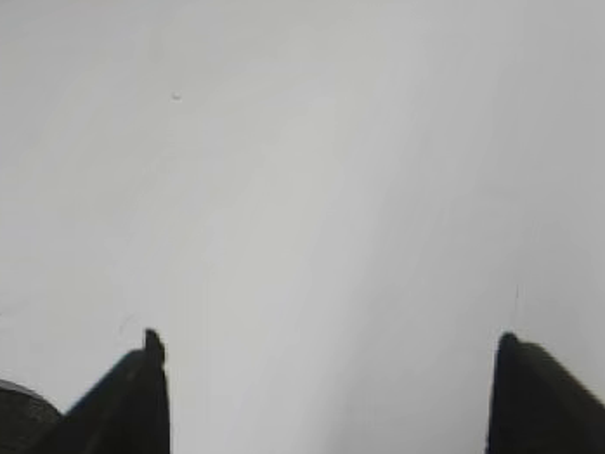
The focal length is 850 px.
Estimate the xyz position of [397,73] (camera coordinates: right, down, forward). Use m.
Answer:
(0.044, -0.071, 0.391)

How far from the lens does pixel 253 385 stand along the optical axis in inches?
12.96

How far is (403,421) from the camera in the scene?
32.1 centimetres

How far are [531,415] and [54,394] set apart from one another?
26.4 cm

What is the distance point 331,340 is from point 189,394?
0.192ft

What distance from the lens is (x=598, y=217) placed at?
1.165 ft

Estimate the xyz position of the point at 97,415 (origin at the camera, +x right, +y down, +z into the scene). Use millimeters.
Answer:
(-23, 21, 97)

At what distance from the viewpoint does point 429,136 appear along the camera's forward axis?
1.233ft

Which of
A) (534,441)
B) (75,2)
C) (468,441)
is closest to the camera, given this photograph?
(534,441)

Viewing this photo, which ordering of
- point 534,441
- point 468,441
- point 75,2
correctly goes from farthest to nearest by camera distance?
point 75,2
point 468,441
point 534,441

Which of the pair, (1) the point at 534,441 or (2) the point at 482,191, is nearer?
(1) the point at 534,441

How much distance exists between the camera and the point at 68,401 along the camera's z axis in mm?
329

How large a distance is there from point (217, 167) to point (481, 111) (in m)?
0.121

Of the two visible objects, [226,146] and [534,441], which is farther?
[226,146]

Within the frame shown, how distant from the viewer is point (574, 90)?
383 millimetres

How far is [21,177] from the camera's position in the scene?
372 millimetres

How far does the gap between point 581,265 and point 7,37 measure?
0.916 feet

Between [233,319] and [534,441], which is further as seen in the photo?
[233,319]

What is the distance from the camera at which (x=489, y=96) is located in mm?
384

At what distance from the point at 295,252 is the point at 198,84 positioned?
0.096 metres

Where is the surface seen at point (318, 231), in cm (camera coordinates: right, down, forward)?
(0.7, 0.2, 35.7)

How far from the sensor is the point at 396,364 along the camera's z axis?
0.331 m

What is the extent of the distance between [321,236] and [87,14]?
16.1 cm
